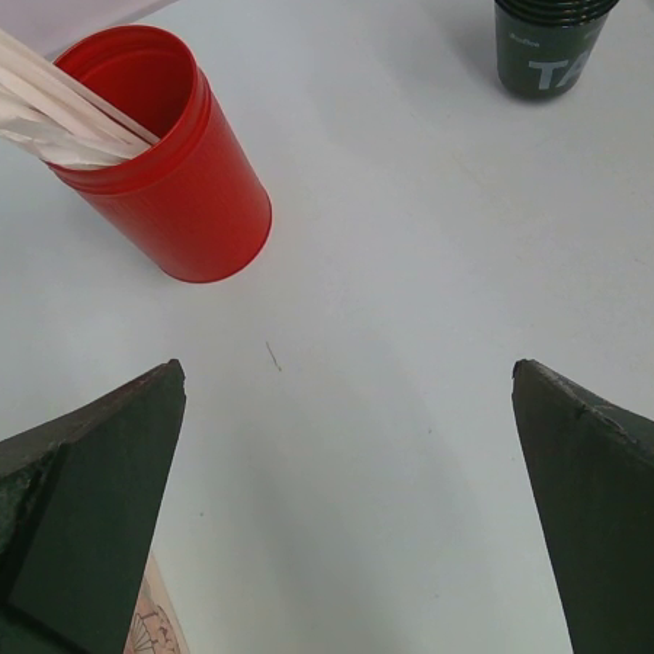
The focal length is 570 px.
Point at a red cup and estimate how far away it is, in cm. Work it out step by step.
Location: (191, 202)
Edges: (83, 39), (211, 281)
Size in the image = sqrt((211 - 83)^2 + (281 - 39)^2) = 274 px
True size: about 18.0 cm
Depth = focal length * true size / size in the image = 570 * 18.0 / 274 = 37.4 cm
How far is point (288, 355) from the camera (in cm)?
41.8
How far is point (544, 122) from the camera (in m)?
0.453
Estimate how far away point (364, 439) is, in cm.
38.8
